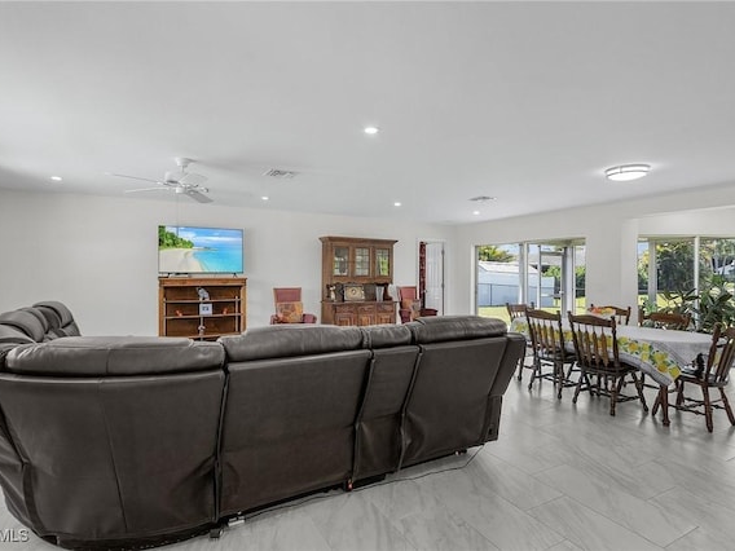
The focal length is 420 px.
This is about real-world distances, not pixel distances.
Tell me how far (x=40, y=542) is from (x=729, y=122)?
4.84 metres

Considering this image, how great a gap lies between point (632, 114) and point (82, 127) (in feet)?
12.9

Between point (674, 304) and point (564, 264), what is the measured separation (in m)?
1.76

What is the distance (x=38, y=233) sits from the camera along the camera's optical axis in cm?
547

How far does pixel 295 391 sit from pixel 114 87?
2079mm

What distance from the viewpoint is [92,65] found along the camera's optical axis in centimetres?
216

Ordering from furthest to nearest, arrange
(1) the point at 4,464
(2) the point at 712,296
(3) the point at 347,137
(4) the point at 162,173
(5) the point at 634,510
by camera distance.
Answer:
(2) the point at 712,296 > (4) the point at 162,173 > (3) the point at 347,137 > (5) the point at 634,510 > (1) the point at 4,464

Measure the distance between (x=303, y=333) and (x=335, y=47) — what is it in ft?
4.69

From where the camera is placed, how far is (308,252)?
7.47m

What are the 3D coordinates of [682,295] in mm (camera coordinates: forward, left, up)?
(6205, -4571, -292)

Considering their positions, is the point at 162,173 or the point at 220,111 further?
the point at 162,173

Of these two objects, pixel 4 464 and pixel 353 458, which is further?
pixel 353 458

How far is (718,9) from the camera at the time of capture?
1.77 m

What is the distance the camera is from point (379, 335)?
7.67ft

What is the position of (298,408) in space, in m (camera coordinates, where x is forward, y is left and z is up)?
(2.08, 0.35, -0.67)

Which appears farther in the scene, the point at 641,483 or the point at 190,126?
the point at 190,126

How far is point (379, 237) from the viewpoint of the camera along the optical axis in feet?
27.1

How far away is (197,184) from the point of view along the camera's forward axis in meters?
4.67

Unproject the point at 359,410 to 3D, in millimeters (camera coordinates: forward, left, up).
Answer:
(2324, 50, -757)

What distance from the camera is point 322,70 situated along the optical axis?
225cm

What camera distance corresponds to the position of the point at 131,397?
165 centimetres

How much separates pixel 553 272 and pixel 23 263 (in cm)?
848

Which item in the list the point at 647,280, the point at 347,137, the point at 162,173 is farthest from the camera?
the point at 647,280
